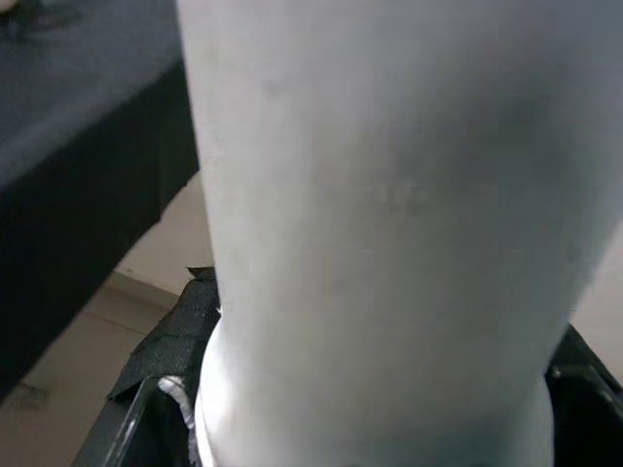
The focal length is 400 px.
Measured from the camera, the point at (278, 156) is 5.4 cm away.
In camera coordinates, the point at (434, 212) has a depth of 4.9 cm.
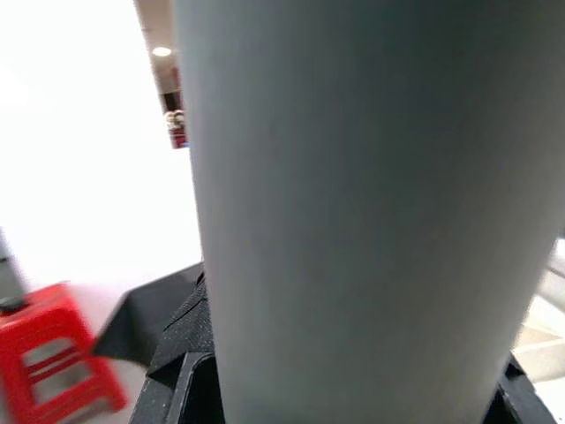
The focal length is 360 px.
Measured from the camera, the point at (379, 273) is 4.7 cm away.
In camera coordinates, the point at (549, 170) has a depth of 4.4 cm.
